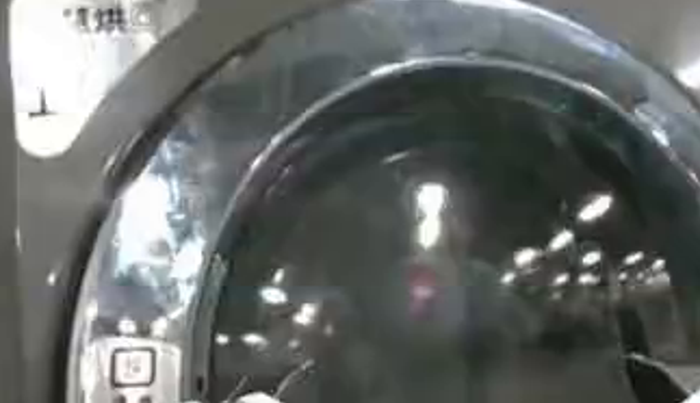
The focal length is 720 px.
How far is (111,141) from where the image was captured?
0.49m

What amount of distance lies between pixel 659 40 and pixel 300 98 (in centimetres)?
33.1

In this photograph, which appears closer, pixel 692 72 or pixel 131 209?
pixel 131 209

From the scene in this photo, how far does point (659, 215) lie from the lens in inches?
21.41

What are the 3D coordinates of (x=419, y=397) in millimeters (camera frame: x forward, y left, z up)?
(510, -51, -141)

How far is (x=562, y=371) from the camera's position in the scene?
53.1cm

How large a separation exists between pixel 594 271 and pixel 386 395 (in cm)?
19.2

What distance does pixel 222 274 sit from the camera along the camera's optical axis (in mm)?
458

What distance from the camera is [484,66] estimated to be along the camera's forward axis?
51.8 cm

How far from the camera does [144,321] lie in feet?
1.42

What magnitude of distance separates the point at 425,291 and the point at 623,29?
0.940ft

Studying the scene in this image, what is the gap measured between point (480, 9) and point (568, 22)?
7.8 centimetres

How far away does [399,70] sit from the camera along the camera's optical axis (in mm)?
503

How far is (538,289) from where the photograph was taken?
54.0 cm

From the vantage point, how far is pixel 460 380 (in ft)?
1.70

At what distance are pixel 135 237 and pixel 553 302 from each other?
305 mm

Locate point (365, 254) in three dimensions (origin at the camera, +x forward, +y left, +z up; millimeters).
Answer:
(516, -13, -38)

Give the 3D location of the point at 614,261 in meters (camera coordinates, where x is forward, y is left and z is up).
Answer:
(0.551, -0.212, -0.048)

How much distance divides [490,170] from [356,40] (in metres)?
0.14
